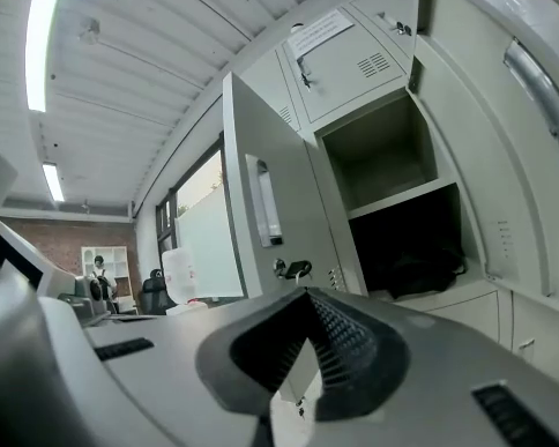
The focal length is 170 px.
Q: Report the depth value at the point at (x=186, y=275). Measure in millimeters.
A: The point at (x=186, y=275) sits about 1440 millimeters away.
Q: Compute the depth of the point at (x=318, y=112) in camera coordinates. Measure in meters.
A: Roughly 0.384 meters from the viewpoint.
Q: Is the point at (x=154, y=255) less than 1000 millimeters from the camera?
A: nope
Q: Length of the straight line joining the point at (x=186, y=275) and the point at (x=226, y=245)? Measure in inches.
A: It comes to 24.4 inches.
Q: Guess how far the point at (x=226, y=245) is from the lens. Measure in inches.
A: 78.3 inches, roughly.
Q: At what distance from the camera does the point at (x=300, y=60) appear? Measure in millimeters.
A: Close to 415 millimeters.
